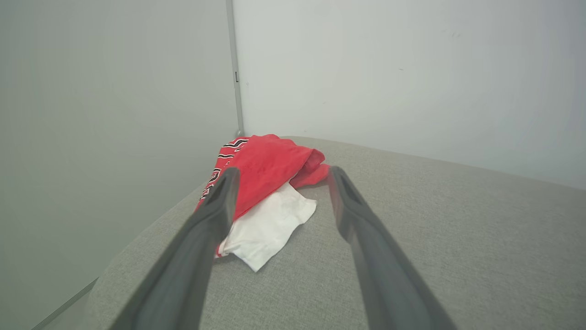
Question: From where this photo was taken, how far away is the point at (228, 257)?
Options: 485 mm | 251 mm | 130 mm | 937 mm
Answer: 251 mm

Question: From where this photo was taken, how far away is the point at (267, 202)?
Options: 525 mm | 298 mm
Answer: 298 mm

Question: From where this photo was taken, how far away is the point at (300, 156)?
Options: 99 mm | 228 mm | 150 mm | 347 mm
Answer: 347 mm

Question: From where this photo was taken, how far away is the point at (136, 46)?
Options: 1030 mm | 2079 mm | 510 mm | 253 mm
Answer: 510 mm

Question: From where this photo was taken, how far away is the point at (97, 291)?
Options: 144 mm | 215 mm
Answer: 215 mm

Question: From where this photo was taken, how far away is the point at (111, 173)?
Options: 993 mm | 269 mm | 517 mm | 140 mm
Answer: 517 mm

